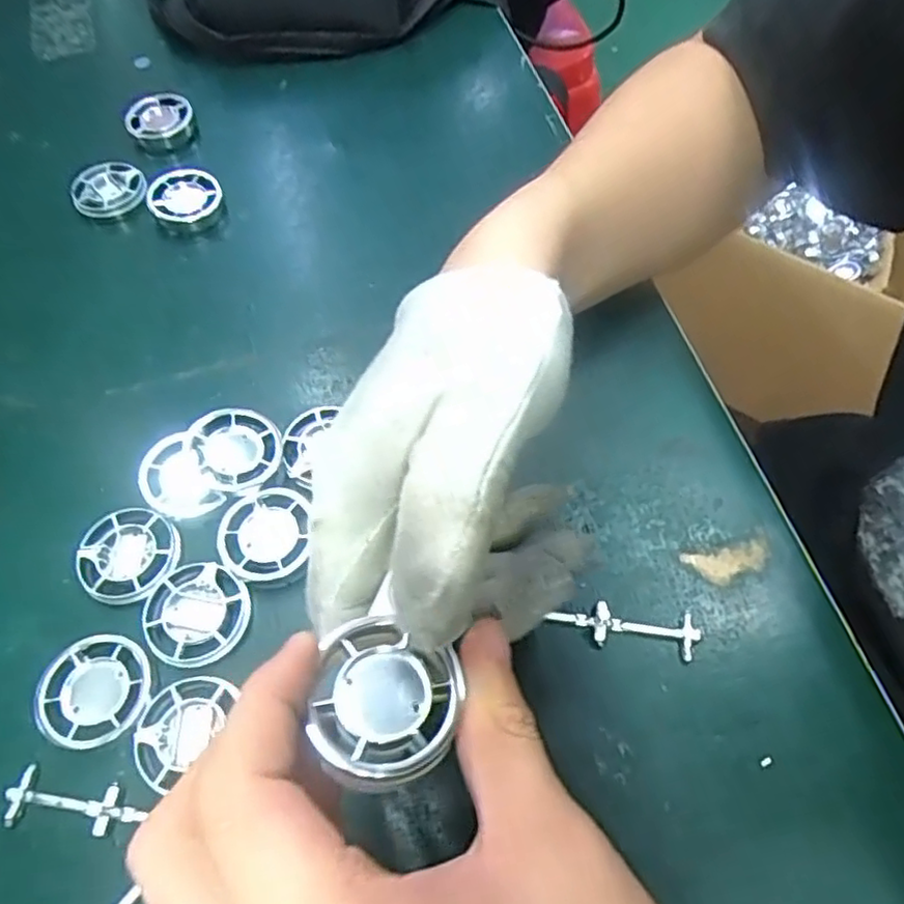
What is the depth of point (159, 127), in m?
0.402
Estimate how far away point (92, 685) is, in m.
0.242
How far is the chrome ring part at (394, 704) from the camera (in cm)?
16.7
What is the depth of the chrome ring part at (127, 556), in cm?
27.4
